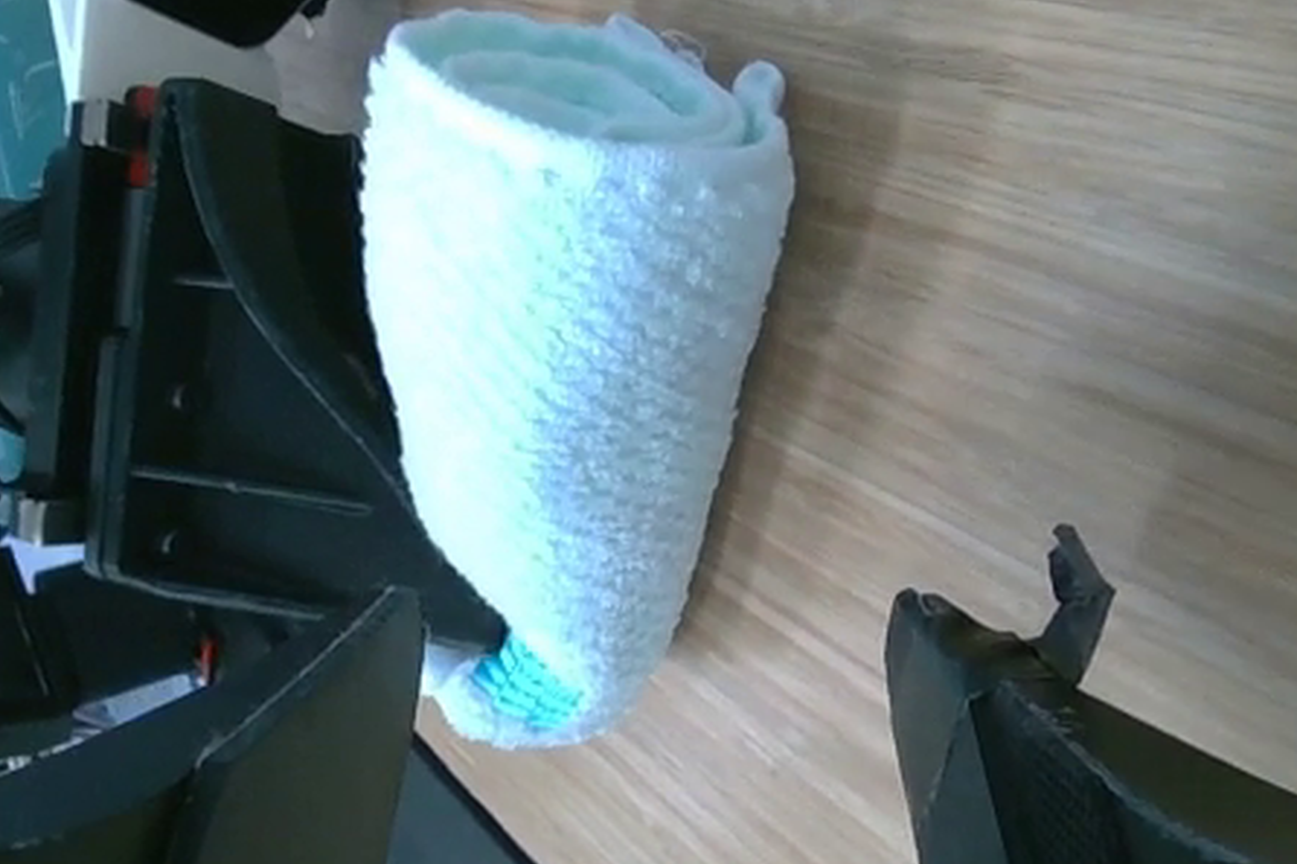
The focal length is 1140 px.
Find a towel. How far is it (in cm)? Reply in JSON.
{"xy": [571, 199], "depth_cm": 15.5}
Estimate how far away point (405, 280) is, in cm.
17.3
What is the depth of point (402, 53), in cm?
16.0
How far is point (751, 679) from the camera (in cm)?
22.7
